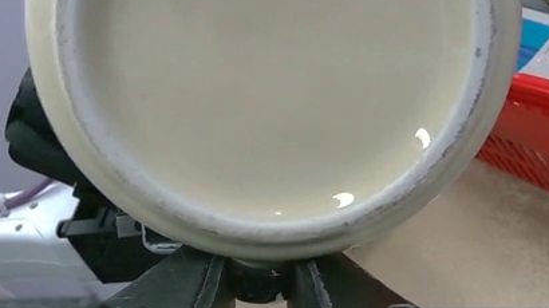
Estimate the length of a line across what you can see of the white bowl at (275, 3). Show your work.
Physical span ≈ 8.0 cm
Opposite edges: (28, 40), (518, 40)
Span in pixels = 518 - 28 = 490 px
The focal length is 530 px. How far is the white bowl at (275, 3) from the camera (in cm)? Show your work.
Depth = focal length · physical span / span in pixels = 530 · 8.0 / 490 = 8.7 cm
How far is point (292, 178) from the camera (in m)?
0.093
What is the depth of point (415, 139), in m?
0.093
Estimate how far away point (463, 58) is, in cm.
8.9
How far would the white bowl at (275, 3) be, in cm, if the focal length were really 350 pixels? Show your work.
Depth = focal length · physical span / span in pixels = 350 · 8.0 / 490 = 5.7 cm
